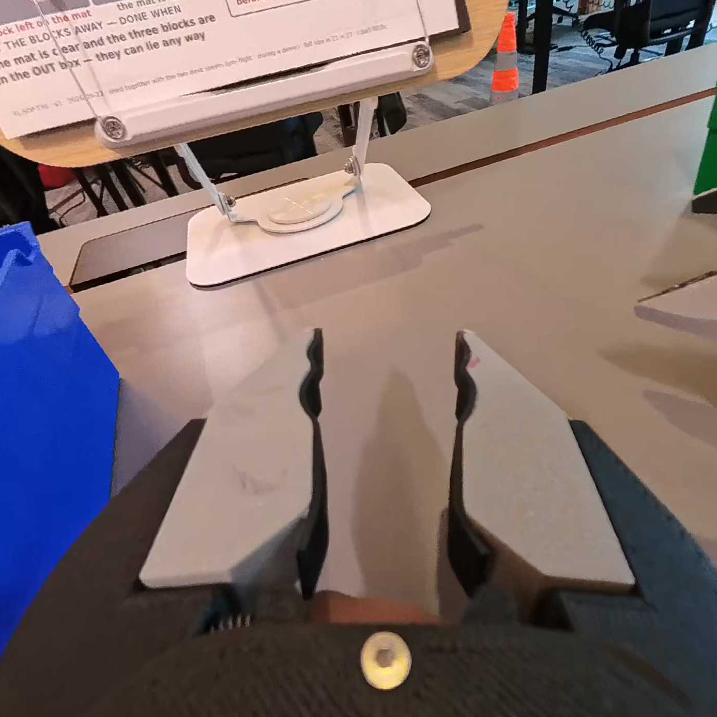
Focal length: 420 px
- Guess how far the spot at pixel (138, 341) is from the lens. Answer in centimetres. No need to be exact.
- I'd estimate 32 centimetres.
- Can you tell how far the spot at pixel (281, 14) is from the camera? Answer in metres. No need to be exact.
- About 0.26 metres.
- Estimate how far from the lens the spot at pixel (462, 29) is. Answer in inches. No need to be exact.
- The camera is 11 inches from the spot at pixel (462, 29).
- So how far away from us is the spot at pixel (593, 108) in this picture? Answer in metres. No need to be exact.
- Depth: 0.50 metres.
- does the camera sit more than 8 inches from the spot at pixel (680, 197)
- Yes
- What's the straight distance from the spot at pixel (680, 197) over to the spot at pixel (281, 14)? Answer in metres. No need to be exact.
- 0.32 metres or so.
